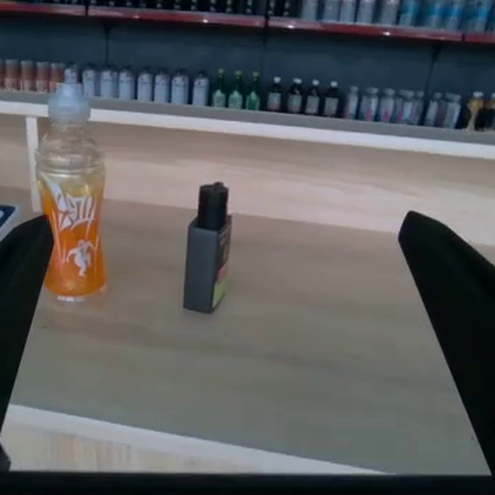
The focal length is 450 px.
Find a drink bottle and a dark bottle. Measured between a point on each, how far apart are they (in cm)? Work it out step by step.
Drink bottle: pixel (70, 206), depth ≈ 43.9 cm
Dark bottle: pixel (208, 255), depth ≈ 47.4 cm
Gap in the image plane ≈ 14.4 cm
Depth gap = 47.4 − 43.9 = 3.5 cm
Distance = √(gap in the image plane² + depth gap²) = √(14.4² + 3.5²) = 14.8 cm
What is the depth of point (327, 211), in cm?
75.2
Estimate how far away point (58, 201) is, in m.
0.435
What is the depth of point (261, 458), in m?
0.364
